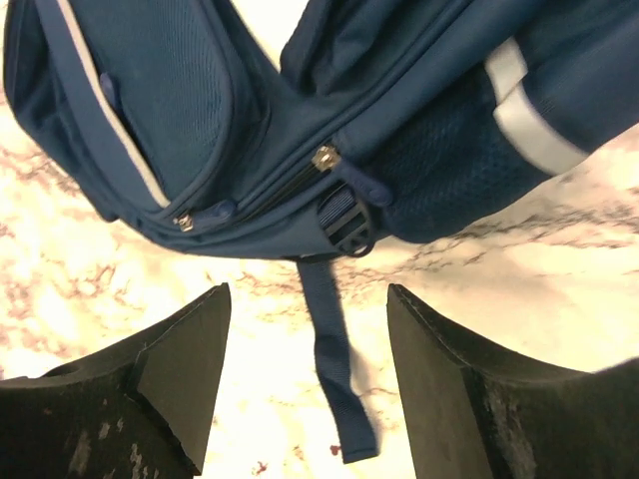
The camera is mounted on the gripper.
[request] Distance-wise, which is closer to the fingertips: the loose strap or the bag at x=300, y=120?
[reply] The bag is nearest.
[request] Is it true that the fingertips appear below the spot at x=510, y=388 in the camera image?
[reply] No.
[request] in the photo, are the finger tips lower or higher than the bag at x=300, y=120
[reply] The finger tips are lower in the photo.
